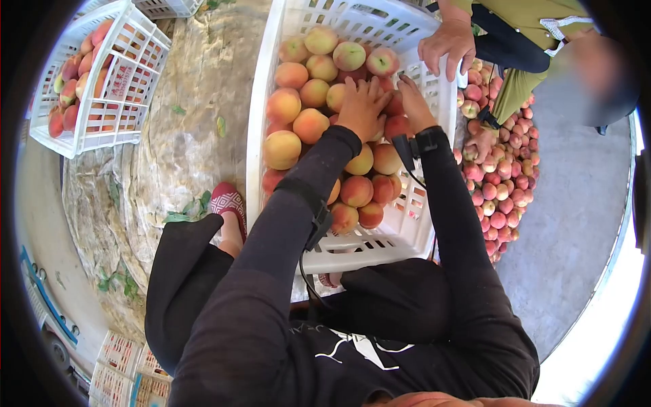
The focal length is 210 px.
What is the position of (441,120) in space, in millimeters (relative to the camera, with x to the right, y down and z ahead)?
(210, -155, 339)

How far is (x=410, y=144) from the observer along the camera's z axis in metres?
0.35

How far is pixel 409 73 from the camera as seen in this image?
414 millimetres

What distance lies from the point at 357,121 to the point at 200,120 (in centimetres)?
43.1

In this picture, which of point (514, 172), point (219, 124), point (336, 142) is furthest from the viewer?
point (514, 172)

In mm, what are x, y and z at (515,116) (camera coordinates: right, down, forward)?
(914, -422, 664)

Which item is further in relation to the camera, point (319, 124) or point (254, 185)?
point (319, 124)

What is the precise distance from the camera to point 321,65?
0.38 m

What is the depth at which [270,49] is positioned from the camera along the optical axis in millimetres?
216

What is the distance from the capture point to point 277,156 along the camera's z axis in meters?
0.35

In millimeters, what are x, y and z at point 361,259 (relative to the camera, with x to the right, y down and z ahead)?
(53, 103, 358)

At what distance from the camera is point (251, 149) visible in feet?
0.83

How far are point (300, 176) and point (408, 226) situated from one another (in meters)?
0.30

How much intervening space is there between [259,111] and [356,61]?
25.2cm

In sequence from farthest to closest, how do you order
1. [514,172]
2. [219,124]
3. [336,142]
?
1. [514,172]
2. [219,124]
3. [336,142]

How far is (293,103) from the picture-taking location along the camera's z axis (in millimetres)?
339

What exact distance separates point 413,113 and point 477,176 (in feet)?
1.79

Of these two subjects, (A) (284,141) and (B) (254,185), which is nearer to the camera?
(B) (254,185)

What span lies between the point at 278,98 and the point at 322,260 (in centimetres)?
29.5

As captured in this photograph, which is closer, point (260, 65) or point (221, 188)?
point (260, 65)

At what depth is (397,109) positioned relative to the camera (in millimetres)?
403

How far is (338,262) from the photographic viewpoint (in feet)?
1.13

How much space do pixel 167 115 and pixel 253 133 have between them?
0.44m
